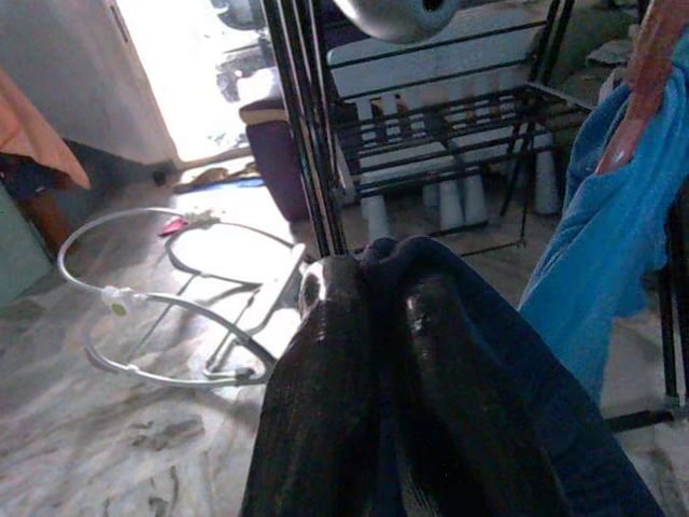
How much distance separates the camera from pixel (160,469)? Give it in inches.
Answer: around 35.7 in
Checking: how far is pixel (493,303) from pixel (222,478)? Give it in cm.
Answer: around 93.0 cm
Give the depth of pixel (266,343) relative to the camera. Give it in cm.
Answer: around 109.3 cm
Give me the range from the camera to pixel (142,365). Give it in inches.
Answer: around 45.7 in
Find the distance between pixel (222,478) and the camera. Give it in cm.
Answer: around 86.8 cm
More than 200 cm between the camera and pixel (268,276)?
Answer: no
